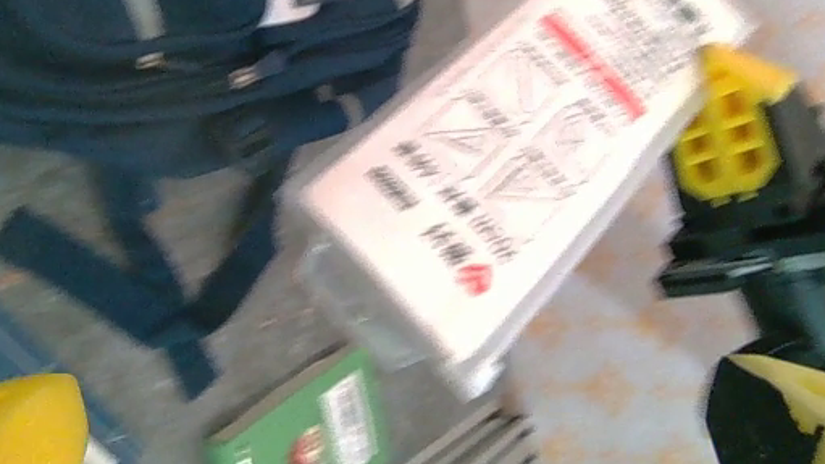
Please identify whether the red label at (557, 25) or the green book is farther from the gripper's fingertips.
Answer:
The green book.
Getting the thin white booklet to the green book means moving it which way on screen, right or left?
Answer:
Left.
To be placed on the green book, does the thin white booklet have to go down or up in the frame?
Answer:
Down.
